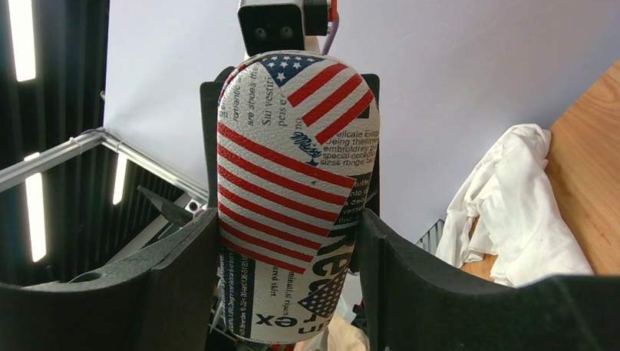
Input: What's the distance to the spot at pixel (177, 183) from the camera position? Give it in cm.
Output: 95.9
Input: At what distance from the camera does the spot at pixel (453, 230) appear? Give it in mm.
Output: 651
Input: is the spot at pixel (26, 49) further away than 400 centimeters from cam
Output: no
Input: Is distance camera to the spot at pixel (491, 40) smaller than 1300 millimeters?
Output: yes
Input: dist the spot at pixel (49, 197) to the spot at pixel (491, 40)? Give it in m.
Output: 3.299
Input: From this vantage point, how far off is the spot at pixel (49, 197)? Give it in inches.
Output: 106.0
